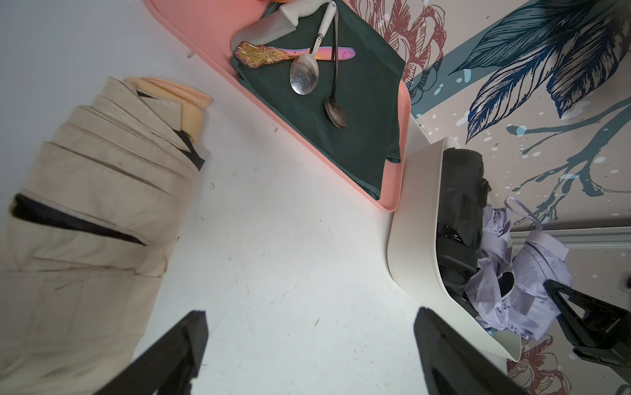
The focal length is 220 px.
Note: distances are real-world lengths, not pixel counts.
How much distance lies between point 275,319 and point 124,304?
0.128 m

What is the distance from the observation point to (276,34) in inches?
10.22

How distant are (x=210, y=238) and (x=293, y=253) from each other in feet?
0.278

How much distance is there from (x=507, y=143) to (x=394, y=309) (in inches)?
19.41

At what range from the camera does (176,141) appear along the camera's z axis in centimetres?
15.0

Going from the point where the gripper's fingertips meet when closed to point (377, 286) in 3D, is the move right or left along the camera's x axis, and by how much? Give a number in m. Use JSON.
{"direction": "right", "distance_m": 0.092}

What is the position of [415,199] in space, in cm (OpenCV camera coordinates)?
(15.5, 1.0, 33.2)

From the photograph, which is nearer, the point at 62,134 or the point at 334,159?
the point at 62,134

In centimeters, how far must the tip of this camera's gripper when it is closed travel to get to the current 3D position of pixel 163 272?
10.0

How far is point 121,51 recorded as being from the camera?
0.169 meters

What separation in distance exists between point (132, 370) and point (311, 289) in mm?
190

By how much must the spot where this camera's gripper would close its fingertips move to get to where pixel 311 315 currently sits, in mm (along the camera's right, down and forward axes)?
(0, 71, 139)

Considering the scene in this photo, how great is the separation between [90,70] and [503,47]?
57.5 centimetres

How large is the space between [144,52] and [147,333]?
199 millimetres

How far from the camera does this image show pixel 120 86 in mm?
135

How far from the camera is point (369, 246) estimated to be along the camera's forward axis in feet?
1.026

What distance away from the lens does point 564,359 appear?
56.2 centimetres

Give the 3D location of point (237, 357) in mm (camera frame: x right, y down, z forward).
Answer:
(-61, 127, 182)

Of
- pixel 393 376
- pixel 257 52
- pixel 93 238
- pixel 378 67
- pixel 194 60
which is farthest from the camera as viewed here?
pixel 378 67

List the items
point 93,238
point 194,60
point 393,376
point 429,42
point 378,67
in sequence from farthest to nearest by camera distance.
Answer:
point 429,42, point 378,67, point 393,376, point 194,60, point 93,238

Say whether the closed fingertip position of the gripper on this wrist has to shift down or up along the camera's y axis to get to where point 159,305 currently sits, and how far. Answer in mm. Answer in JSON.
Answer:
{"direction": "down", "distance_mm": 24}

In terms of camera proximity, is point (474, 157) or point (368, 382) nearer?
point (368, 382)

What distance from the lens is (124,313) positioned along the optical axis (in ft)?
0.371

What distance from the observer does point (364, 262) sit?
30.1cm

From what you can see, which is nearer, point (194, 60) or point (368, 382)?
point (194, 60)

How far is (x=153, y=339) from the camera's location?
5.96 inches

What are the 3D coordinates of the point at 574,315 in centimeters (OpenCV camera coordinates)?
(38.3, 16.7, 32.1)
